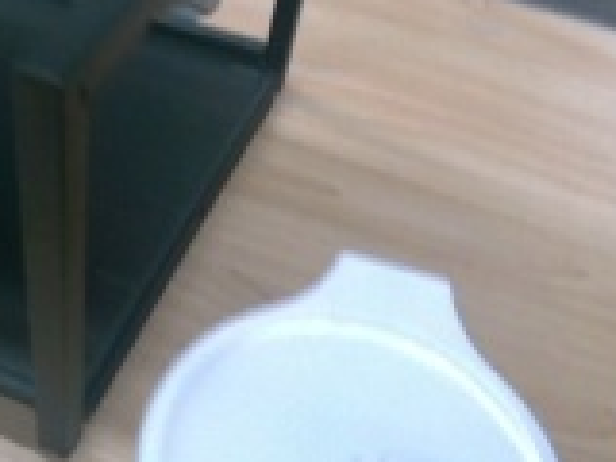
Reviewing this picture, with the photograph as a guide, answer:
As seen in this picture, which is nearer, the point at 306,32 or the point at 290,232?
the point at 290,232

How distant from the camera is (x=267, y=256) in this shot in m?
0.280

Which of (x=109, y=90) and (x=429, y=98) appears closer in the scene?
(x=109, y=90)

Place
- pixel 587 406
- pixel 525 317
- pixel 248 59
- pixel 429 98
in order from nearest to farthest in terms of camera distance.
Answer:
pixel 587 406
pixel 525 317
pixel 248 59
pixel 429 98

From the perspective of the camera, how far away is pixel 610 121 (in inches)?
14.61

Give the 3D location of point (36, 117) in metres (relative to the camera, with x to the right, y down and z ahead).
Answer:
(-0.051, -0.021, 0.152)

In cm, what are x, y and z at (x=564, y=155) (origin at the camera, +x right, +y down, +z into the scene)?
(9.8, -2.9, 34.9)

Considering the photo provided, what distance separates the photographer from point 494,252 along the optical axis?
0.303 metres

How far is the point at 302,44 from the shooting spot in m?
0.367

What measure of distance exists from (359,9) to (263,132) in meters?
0.104

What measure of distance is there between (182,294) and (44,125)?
117 mm

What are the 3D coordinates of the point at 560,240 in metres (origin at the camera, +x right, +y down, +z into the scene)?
(0.087, 0.004, 0.314)

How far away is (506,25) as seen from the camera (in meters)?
0.409

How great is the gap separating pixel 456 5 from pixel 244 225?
184 millimetres

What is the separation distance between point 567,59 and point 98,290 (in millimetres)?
252

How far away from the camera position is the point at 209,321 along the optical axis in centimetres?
25.6

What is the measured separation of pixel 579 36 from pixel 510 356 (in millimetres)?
200

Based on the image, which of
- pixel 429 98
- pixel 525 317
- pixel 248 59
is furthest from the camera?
pixel 429 98

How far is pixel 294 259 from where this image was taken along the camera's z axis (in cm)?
28.0

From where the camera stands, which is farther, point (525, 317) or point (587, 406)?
point (525, 317)

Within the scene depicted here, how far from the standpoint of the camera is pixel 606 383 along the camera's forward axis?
27.4 centimetres

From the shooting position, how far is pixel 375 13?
39.3cm

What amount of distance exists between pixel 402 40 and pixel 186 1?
0.096m
